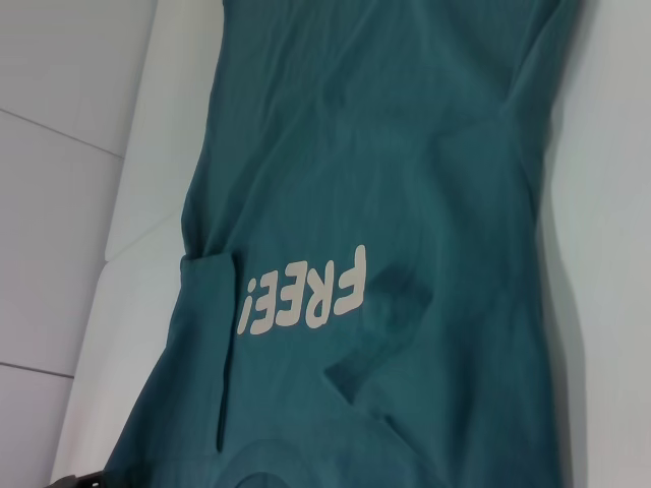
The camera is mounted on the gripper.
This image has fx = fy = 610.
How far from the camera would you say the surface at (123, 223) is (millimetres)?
roughly 1015 millimetres
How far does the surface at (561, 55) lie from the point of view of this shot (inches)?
roughly 13.1 inches
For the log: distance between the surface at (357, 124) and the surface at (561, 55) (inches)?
roughly 7.2 inches
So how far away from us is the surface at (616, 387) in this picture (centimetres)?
roughly 26.0 centimetres
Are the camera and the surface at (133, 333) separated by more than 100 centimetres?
no
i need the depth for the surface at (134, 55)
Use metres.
roughly 1.248 metres
